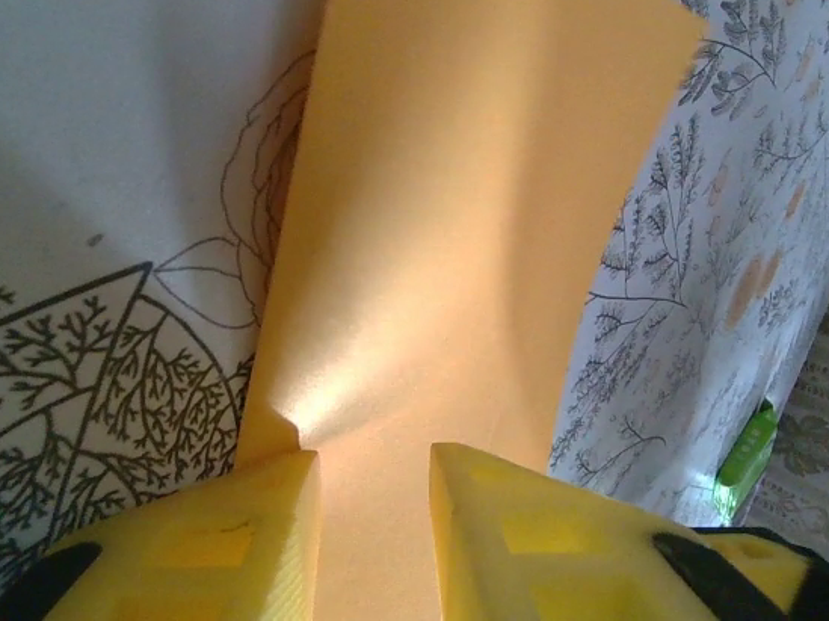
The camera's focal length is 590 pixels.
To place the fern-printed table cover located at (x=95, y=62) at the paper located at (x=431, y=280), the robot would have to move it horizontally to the right in the image.
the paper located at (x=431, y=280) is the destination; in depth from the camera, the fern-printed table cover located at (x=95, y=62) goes farther
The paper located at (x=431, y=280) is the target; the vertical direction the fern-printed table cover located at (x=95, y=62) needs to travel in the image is down.
